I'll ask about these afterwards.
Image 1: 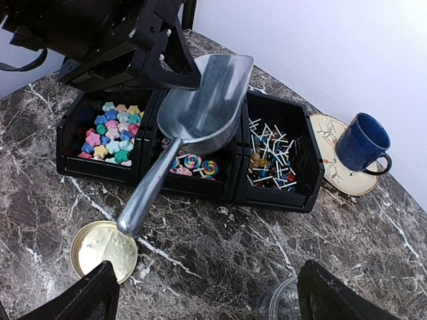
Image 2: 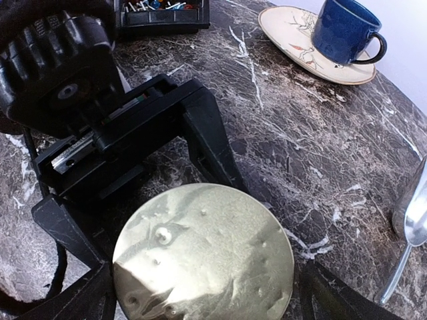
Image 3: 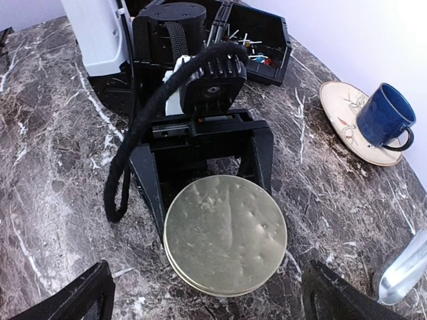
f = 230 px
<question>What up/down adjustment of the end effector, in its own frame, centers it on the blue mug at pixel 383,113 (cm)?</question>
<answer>Up: 3.3 cm.</answer>
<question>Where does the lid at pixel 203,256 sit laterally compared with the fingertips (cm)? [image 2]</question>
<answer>Left: 0.2 cm.</answer>
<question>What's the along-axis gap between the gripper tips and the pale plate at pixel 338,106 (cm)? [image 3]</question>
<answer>31.6 cm.</answer>
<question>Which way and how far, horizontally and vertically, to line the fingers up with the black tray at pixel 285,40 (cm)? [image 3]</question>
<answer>Right: 12.8 cm, then up: 12.5 cm.</answer>
